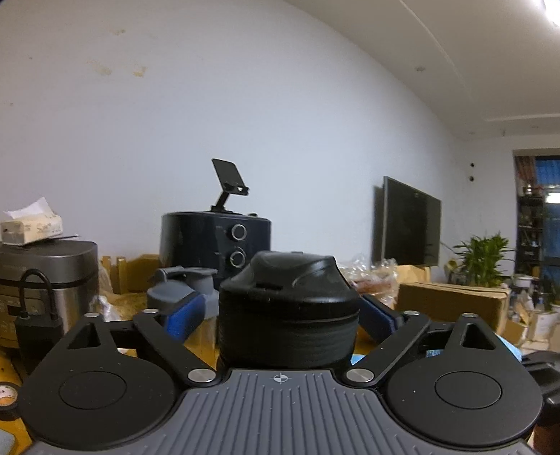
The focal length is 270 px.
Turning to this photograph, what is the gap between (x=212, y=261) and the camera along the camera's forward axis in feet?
1.752

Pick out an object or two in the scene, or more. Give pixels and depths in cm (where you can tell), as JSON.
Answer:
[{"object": "cloth", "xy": [510, 347]}, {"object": "steel rice cooker", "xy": [47, 270]}, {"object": "grey shaker lid", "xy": [168, 295], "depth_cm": 27.2}, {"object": "black ribbed container", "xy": [288, 280], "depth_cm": 10.5}, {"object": "cardboard box", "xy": [451, 302], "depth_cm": 41.7}]

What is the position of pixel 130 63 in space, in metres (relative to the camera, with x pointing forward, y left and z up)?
(0.768, 0.571, 0.634)

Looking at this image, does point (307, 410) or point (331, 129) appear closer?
point (307, 410)

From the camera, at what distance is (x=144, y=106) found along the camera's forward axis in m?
0.825

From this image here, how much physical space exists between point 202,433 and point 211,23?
136.9cm

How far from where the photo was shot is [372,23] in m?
1.288

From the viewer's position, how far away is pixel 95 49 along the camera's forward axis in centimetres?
67.0

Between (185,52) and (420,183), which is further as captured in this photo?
(420,183)

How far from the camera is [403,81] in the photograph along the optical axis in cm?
187.0

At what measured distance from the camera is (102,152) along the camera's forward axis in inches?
29.52

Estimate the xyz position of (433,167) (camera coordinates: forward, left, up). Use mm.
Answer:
(2165, -1429, 567)

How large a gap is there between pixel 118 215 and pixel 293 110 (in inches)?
36.05

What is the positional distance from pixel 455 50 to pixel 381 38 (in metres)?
0.581

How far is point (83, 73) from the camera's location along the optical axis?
66.2 centimetres

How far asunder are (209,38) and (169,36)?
7.18 inches

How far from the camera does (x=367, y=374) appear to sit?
62 millimetres
